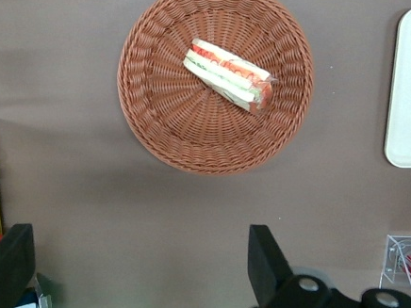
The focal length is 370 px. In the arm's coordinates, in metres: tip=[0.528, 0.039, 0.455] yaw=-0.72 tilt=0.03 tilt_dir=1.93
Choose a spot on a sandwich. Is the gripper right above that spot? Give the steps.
Sandwich: pixel (230, 74)
Going straight down, the gripper lands at: (170, 104)
Error right in the picture ≈ 0.090 m
Error up in the picture ≈ 0.051 m
Picture right, in the arm's axes = (cos(yaw), sin(yaw)) = (cos(-0.72), sin(-0.72)) = (0.752, -0.659)
Picture up, in the arm's axes = (-sin(yaw), cos(yaw)) = (0.659, 0.752)
Move = error right × picture right + error up × picture up = 0.090 × (0.752, -0.659) + 0.051 × (0.659, 0.752) = (0.101, -0.021) m
Goal = tip + move = (0.528, 0.039) + (0.101, -0.021) = (0.629, 0.018) m
Distance to move = √(0.101² + (-0.021)²) = 0.103 m
Lined up (within 0.02 m)? 0.103 ≥ 0.02, so no
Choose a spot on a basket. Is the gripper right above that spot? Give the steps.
Basket: pixel (158, 109)
Going straight down, the gripper lands at: (170, 104)
Error right in the picture ≈ -0.019 m
Error up in the picture ≈ -0.009 m
Picture right, in the arm's axes = (cos(yaw), sin(yaw)) = (cos(-0.72), sin(-0.72)) = (0.752, -0.659)
Picture up, in the arm's axes = (-sin(yaw), cos(yaw)) = (0.659, 0.752)
Move = error right × picture right + error up × picture up = -0.019 × (0.752, -0.659) + (-0.009) × (0.659, 0.752) = (-0.020, 0.006) m
Goal = tip + move = (0.528, 0.039) + (-0.020, 0.006) = (0.508, 0.045) m
Distance to move = √((-0.020)² + 0.006²) = 0.021 m
Lined up (within 0.02 m)? 0.021 ≥ 0.02, so no
